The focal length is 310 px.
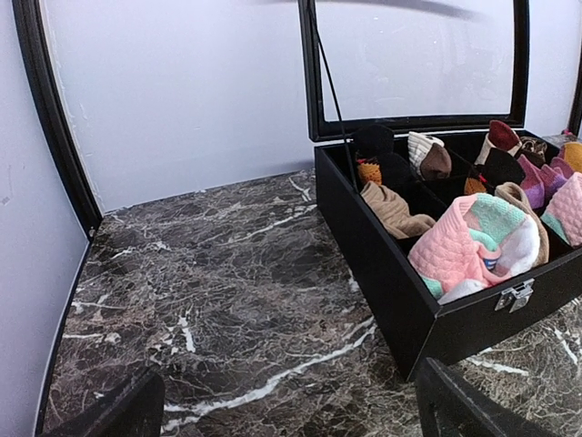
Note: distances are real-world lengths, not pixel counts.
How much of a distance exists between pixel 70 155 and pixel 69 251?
5.43 inches

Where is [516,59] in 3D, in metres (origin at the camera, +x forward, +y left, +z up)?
(0.334, -0.348, 0.239)

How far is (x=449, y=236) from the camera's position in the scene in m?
0.176

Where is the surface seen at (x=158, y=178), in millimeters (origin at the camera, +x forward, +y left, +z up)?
(449, 190, 63)

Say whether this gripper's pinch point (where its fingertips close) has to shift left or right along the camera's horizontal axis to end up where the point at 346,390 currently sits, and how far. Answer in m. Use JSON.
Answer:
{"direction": "right", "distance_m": 0.040}

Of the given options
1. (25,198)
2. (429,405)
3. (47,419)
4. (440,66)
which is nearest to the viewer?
(429,405)

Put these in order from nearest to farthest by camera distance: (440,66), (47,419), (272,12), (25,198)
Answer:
(47,419) < (25,198) < (440,66) < (272,12)

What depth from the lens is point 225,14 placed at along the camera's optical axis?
34.7cm

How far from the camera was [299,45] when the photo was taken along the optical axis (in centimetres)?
39.1

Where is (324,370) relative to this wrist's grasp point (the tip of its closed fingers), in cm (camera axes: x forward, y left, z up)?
(11.0, -2.6, -5.2)

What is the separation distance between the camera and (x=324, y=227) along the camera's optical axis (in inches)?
13.47

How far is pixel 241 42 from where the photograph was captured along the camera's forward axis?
37.3 centimetres

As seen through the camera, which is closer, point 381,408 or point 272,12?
point 381,408

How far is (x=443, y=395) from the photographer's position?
0.236 ft

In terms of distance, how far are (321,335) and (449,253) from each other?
11.2 cm

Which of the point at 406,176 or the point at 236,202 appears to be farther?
the point at 236,202

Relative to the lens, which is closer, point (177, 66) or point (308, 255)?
point (308, 255)

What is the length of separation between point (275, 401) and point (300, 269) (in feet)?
0.430

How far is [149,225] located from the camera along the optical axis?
37.7 centimetres

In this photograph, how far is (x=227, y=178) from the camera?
47.5 cm

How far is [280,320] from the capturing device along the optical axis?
0.242m

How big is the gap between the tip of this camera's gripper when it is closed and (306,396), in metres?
0.114

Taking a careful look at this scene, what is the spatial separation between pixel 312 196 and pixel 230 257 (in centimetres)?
14.2

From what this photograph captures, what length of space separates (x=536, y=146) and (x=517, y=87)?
0.327 feet

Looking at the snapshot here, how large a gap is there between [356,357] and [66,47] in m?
0.494

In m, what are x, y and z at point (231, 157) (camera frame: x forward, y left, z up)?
(0.458, 0.078, 0.094)

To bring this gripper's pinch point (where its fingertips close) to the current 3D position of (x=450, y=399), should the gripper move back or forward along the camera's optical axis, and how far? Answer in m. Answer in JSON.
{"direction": "back", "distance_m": 0.025}
